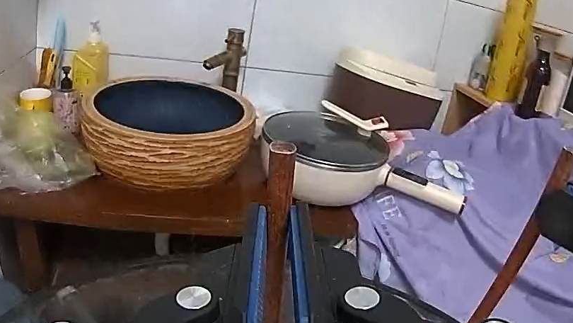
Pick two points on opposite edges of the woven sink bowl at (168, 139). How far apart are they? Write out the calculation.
Real size ≈ 36.5 cm
Edges: (78, 133), (254, 133)
Apparent size = 254 - 78 = 176 px
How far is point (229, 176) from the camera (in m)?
0.96
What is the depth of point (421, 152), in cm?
95.9
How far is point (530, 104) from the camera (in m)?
1.06
